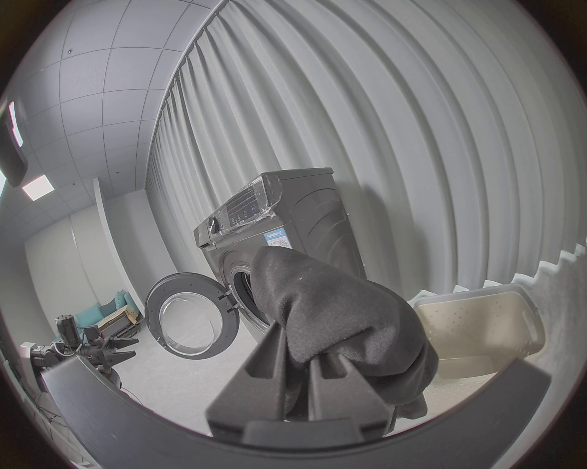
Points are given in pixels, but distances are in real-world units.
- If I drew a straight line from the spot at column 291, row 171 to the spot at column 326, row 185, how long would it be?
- about 18.9 cm
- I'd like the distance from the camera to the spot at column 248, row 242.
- about 44.3 cm
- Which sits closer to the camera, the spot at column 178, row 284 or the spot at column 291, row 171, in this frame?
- the spot at column 291, row 171
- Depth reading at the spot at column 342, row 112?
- about 61.8 cm
